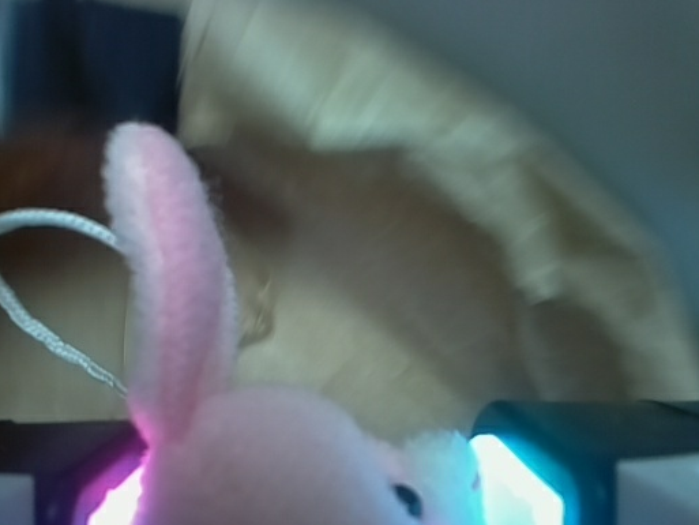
the spot at (404, 372) z distance from camera ... 0.179 m
the spot at (3, 295) z distance from camera ... 0.151 m
the spot at (259, 38) z distance from camera ... 0.082 m
